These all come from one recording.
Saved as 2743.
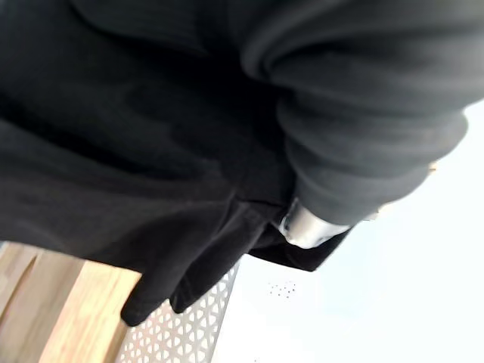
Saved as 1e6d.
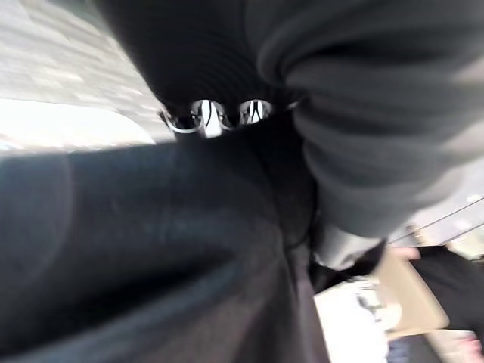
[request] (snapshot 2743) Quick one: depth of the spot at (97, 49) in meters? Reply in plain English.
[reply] By my estimate, the spot at (97, 49) is 0.072 m from the camera.
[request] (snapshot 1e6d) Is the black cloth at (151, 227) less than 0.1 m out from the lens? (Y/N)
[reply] Y
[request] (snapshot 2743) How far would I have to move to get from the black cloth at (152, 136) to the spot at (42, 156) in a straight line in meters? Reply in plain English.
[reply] Going straight from the black cloth at (152, 136) to the spot at (42, 156) covers 0.036 m.
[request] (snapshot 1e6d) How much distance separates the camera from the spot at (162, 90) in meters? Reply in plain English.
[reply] The distance from the camera to the spot at (162, 90) comes out to 0.099 m.
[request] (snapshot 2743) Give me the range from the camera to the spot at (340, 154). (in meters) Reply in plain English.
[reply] The spot at (340, 154) lies at roughly 0.065 m from the camera.
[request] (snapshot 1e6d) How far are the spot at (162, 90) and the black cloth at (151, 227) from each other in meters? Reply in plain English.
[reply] Between the spot at (162, 90) and the black cloth at (151, 227), the distance is 0.059 m.
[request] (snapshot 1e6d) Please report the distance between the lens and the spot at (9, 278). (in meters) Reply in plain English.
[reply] The spot at (9, 278) has a depth from the camera of 0.063 m.
